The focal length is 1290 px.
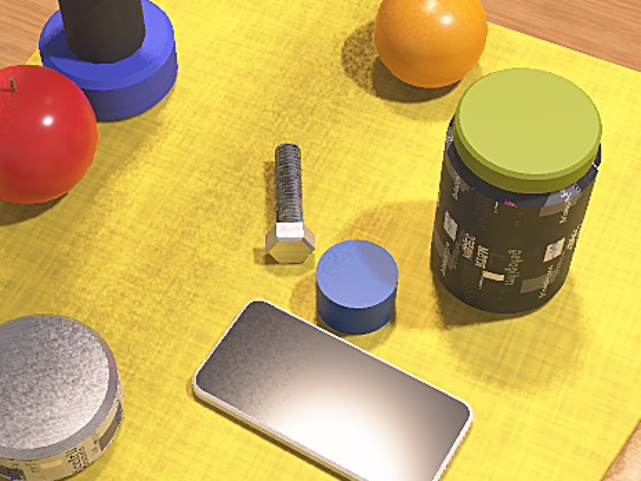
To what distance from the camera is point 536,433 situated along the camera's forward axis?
0.68 meters

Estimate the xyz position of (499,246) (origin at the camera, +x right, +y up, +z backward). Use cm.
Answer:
(9.2, -0.3, -66.5)

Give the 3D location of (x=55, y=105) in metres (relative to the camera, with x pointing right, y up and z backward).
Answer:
(-0.147, 0.075, -0.717)

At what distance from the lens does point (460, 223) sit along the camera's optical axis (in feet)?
2.20

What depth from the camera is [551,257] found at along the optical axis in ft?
2.23

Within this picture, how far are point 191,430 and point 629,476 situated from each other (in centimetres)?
22.5

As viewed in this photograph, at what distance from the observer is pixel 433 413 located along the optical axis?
0.68m

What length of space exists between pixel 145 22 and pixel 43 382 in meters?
0.26

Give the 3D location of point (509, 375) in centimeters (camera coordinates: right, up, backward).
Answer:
(10.2, -7.3, -69.9)

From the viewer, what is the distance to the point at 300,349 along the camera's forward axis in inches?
27.49

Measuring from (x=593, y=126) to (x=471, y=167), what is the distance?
0.06 metres

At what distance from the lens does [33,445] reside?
634 millimetres

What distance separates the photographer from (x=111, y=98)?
0.78 meters

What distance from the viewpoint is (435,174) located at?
77.9 centimetres

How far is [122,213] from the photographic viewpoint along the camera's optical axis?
76.0cm
